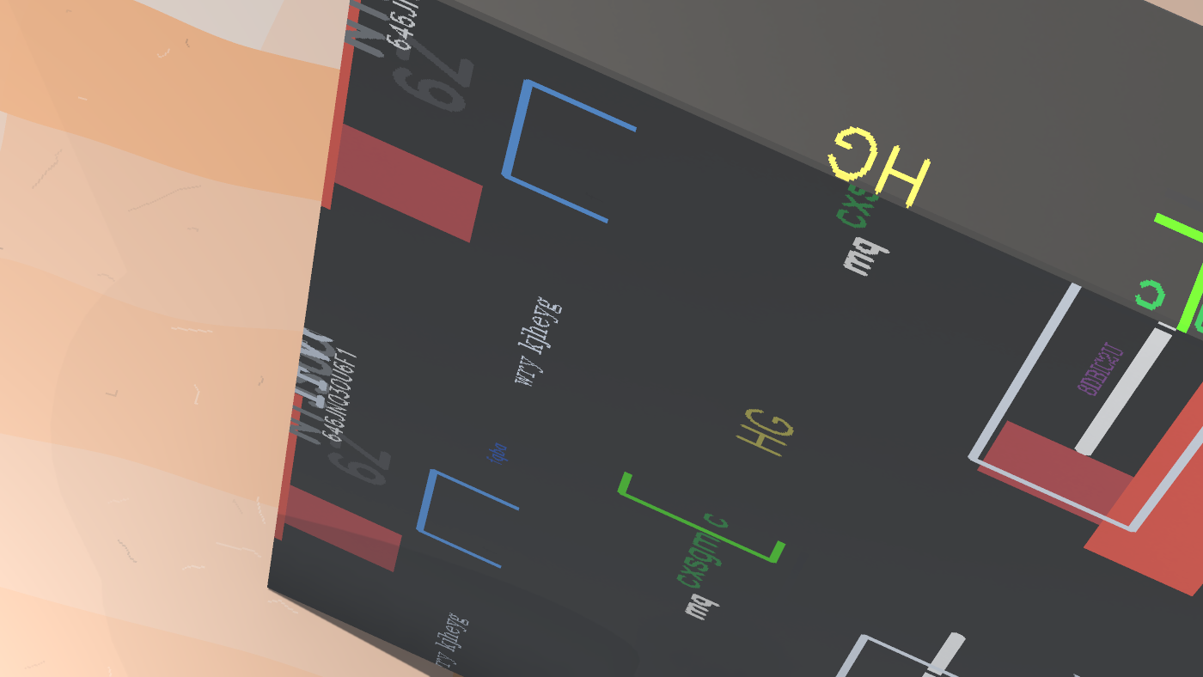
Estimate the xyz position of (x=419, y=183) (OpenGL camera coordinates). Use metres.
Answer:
(-0.031, 0.026, -0.614)

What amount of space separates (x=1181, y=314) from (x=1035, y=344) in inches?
1.18

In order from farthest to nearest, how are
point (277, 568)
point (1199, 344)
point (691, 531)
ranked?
point (277, 568) → point (691, 531) → point (1199, 344)

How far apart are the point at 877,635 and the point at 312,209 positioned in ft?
0.717

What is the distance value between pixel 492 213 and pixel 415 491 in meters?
0.132

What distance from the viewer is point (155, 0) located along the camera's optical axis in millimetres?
874

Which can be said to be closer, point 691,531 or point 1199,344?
point 1199,344

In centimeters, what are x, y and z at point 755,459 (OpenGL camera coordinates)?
(2.8, -2.2, -65.4)

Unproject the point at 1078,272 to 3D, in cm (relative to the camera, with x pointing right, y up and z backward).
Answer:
(7.3, 1.0, -55.3)

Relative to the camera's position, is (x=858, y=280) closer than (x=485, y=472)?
Yes

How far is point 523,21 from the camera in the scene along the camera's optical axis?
21.99 inches

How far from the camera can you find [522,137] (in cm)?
58.5

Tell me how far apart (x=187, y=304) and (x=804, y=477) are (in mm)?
236

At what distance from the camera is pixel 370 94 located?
1.949 ft

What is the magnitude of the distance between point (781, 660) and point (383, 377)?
0.105 metres

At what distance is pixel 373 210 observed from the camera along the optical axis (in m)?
0.630

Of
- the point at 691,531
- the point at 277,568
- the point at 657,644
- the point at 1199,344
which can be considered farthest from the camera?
the point at 277,568

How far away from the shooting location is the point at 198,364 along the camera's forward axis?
2.747 feet

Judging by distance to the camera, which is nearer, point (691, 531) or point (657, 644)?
point (691, 531)

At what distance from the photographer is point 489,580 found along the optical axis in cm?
75.7

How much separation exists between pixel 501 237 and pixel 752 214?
0.060m

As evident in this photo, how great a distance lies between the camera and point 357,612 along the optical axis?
807 millimetres

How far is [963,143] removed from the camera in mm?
560
